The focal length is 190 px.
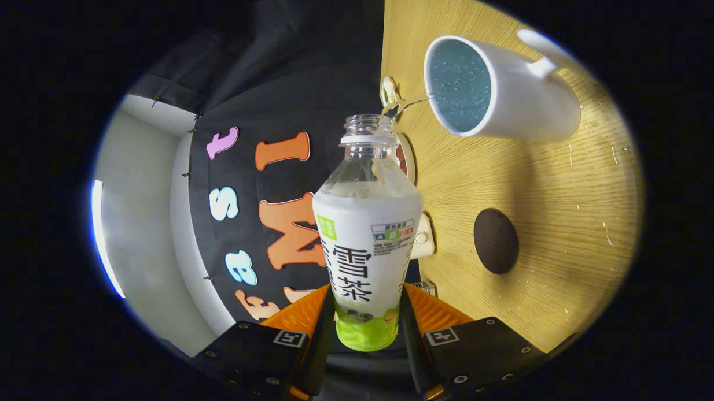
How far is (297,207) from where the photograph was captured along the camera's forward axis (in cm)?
77.0

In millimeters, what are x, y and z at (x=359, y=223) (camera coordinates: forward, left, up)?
(79, -1, -11)

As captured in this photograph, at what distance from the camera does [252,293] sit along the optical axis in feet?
2.707

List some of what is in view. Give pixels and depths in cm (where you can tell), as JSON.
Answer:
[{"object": "uncapped clear bottle", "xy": [368, 232]}, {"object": "wooden table", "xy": [547, 221]}, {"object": "dark round coaster", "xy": [496, 241], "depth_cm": 17.9}, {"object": "white mug", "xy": [512, 97]}]

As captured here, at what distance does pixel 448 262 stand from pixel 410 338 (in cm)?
33.7

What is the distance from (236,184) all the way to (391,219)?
999 millimetres

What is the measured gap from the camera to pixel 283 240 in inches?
30.61

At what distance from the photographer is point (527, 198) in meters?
0.123

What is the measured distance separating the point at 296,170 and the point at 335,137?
9.28 inches

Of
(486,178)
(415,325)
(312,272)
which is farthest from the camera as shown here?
(312,272)

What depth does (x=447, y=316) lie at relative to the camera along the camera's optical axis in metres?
0.081

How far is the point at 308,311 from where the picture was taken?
0.098 m

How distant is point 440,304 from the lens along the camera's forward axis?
9.6 cm

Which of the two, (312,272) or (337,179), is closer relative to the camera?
(337,179)

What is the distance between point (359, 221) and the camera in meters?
0.079

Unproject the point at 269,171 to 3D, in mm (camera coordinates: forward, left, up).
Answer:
(809, 406, 154)

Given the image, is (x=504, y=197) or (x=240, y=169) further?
(x=240, y=169)

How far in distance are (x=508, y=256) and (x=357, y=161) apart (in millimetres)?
204
